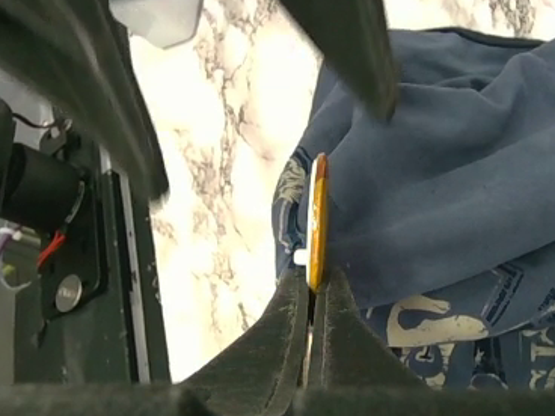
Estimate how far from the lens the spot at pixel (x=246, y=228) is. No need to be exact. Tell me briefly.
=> Seen from the camera, the spot at pixel (x=246, y=228) lies at a depth of 0.40 metres.
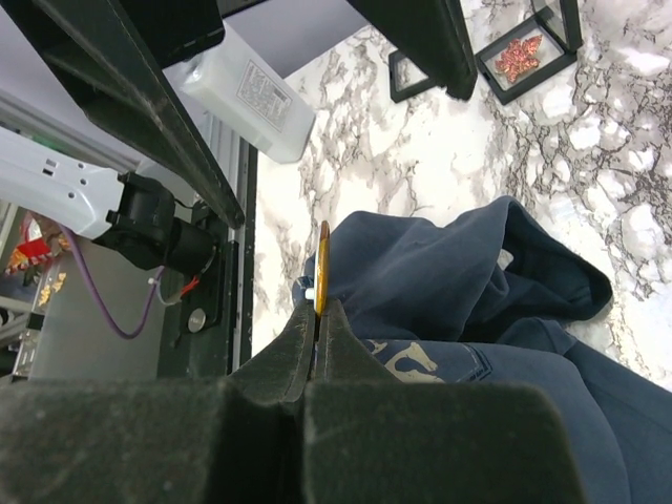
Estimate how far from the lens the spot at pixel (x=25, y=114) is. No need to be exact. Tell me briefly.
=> Seen from the camera, the spot at pixel (x=25, y=114) lies at a depth of 0.64 metres.
